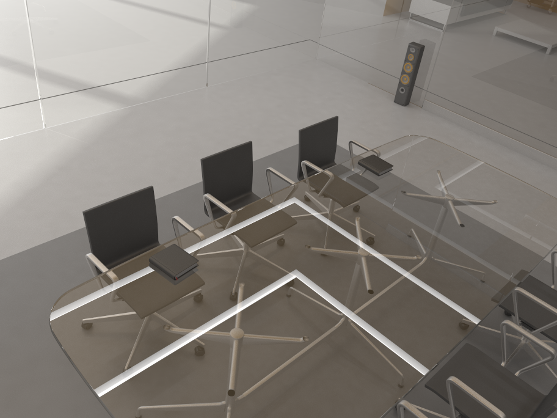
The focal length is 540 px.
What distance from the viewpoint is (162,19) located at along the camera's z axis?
5318mm

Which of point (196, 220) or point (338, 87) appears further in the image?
point (338, 87)

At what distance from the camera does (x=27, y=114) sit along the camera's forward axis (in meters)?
4.82

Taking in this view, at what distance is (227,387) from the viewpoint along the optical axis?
2.13 meters

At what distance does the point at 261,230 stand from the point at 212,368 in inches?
37.3

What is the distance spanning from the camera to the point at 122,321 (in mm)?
2339

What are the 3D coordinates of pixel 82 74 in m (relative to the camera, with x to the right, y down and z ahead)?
(-1.80, -1.23, 5.01)

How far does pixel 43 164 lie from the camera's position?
14.9 feet

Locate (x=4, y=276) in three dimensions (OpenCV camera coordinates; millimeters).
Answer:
(-1741, 429, 3451)

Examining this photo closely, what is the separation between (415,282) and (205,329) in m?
1.11

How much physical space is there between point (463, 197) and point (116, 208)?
2.14 m

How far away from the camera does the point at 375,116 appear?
6.04 meters

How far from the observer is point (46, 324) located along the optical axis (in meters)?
3.18

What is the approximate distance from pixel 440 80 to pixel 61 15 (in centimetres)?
394

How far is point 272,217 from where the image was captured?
10.1ft

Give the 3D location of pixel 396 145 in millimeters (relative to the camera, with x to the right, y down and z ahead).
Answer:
(864, -462, 3955)

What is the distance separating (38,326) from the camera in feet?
10.4

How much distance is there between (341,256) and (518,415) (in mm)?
1118

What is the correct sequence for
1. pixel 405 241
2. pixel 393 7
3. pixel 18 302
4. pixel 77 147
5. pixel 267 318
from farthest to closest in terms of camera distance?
pixel 393 7 → pixel 77 147 → pixel 18 302 → pixel 405 241 → pixel 267 318

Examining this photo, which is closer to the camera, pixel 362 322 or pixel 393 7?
pixel 362 322

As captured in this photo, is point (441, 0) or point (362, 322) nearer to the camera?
point (362, 322)

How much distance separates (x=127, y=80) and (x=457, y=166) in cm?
332

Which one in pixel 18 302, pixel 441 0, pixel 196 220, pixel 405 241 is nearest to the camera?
pixel 405 241
